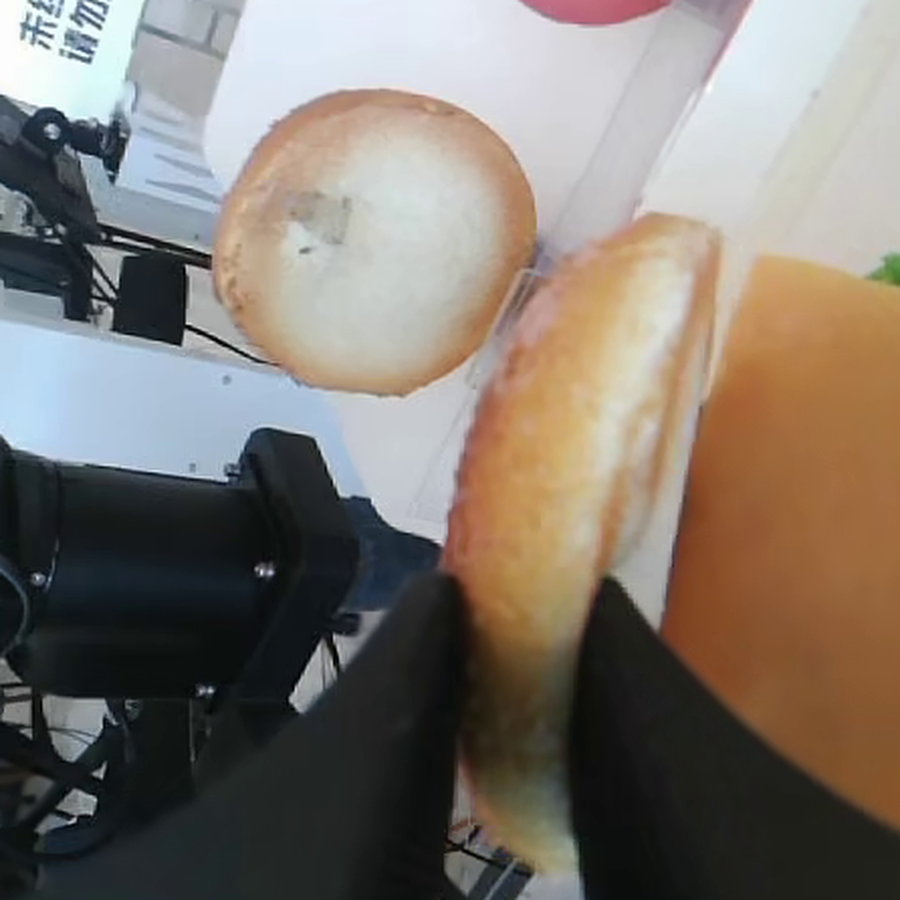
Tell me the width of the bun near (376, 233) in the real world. 8.7 centimetres
